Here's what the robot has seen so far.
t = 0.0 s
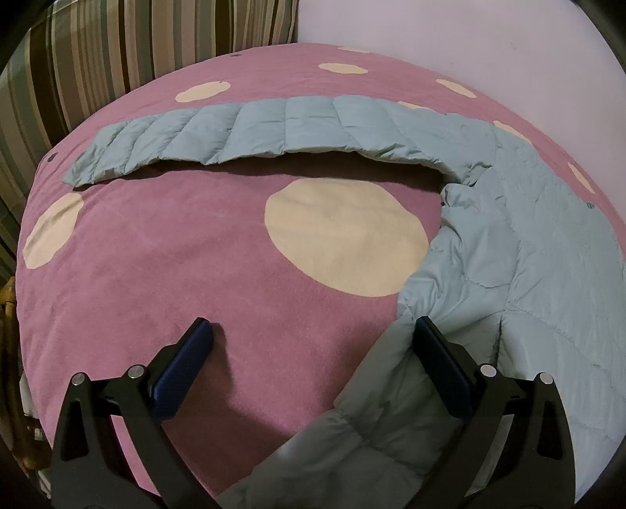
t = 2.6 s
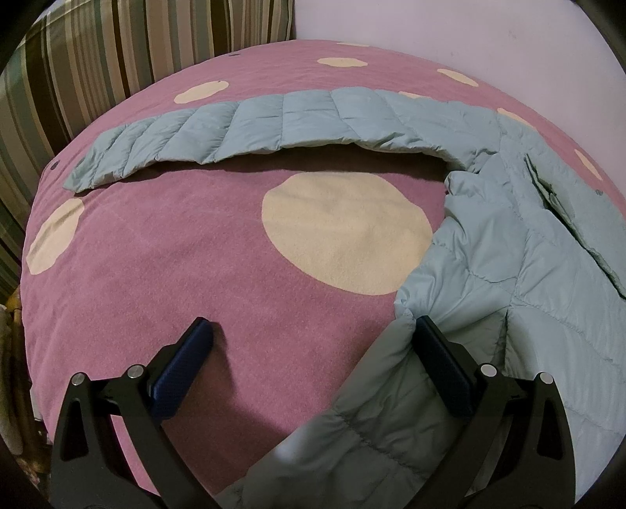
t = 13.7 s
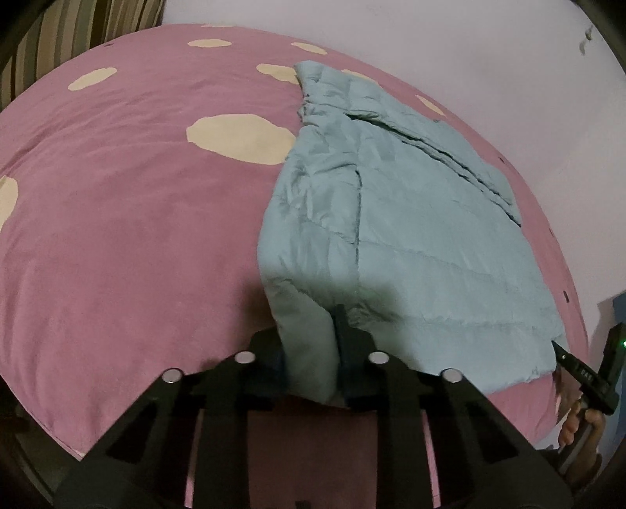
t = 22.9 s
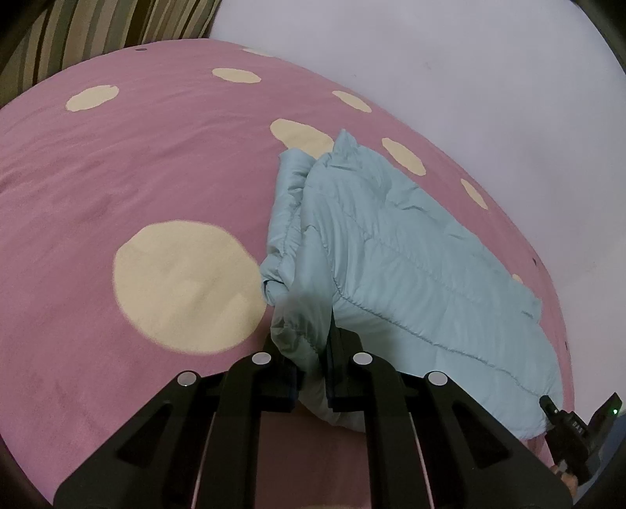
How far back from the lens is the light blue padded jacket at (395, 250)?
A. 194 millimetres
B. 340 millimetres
A.
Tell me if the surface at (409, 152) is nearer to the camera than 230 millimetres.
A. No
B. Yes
A.
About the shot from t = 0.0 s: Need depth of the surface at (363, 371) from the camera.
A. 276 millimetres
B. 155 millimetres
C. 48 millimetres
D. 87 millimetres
D.
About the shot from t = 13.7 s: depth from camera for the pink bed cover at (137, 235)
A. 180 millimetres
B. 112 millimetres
B.
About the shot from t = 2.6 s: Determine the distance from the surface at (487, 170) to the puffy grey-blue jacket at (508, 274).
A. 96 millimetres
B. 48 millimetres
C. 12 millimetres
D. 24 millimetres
A.
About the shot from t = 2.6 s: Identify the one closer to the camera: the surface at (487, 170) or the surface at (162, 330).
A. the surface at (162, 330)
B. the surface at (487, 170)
A.
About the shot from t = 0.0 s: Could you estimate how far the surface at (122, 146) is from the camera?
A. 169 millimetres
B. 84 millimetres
A.
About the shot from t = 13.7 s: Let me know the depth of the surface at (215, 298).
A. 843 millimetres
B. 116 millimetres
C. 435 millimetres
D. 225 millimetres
B.
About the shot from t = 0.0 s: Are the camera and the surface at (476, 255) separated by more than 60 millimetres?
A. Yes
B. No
A.
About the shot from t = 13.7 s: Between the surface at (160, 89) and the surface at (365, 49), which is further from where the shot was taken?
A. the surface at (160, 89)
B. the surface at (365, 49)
B.
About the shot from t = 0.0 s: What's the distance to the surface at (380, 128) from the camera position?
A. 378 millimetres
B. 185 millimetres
B.
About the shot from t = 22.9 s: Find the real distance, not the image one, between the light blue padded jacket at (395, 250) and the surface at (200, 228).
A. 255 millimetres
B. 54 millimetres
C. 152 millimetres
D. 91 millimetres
C.
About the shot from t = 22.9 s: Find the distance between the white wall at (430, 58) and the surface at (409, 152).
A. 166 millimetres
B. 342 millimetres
B.
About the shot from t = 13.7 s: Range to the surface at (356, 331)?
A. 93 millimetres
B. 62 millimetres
A.
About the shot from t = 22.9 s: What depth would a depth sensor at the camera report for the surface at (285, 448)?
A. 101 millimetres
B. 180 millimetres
A.
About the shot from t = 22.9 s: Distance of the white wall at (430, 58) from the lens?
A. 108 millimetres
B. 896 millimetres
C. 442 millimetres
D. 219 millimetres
C.
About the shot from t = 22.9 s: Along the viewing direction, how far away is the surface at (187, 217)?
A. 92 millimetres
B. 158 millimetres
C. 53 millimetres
B.
